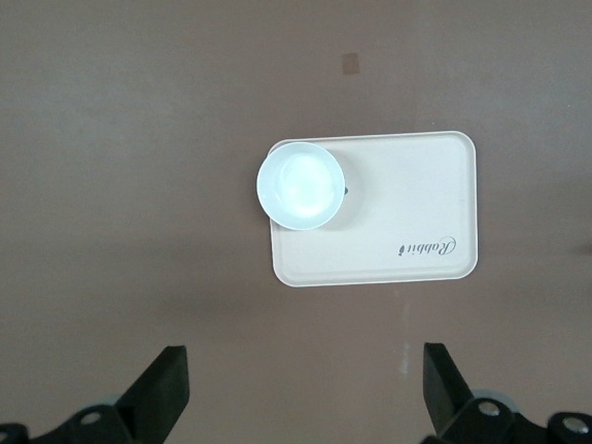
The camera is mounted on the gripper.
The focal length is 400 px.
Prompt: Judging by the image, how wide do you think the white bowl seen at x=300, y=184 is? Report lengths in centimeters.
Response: Probably around 12.0 cm.

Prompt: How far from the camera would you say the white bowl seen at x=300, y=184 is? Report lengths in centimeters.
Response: About 57.7 cm.

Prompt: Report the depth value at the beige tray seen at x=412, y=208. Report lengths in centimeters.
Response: Estimated at 59.5 cm.

